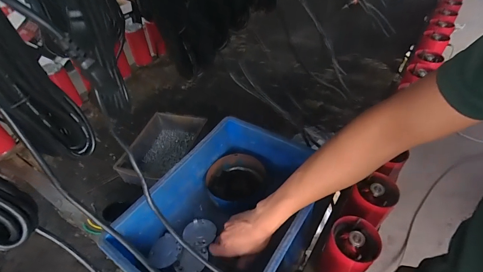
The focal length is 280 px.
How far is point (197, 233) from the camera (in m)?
0.612
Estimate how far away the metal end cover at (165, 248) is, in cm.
60.2
